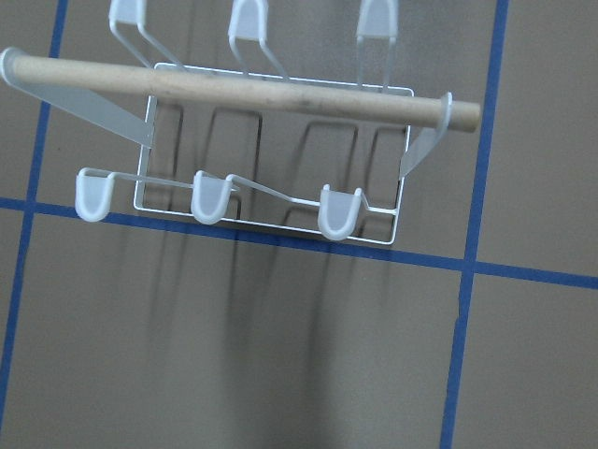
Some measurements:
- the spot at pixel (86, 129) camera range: 400 millimetres
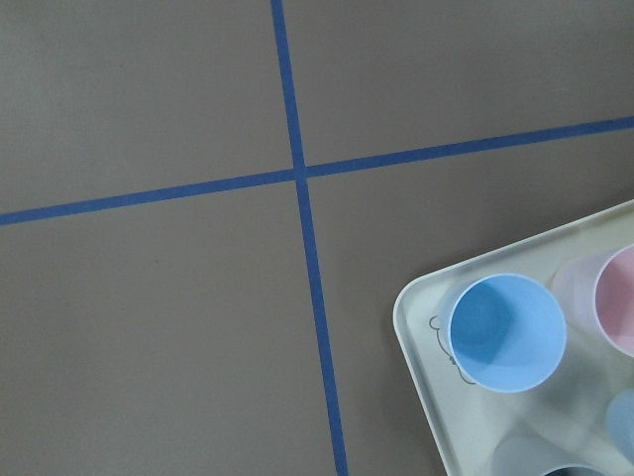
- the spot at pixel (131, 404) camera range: 390 millimetres
